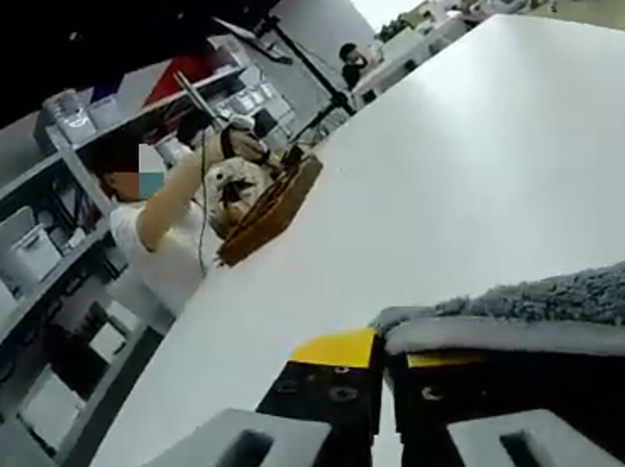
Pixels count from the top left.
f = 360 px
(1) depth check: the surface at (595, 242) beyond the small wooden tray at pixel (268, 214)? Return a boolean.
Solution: false
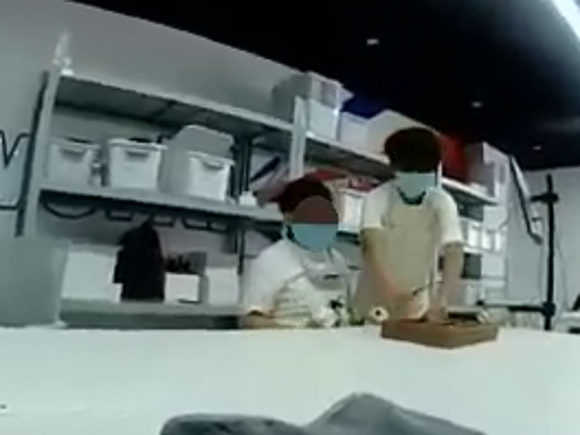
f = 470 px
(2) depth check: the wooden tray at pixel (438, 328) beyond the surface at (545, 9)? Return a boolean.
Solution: false
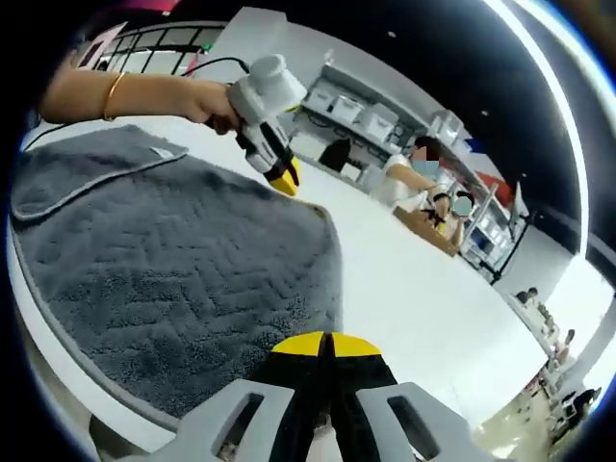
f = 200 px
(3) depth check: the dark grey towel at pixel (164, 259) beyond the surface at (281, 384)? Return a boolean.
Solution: true
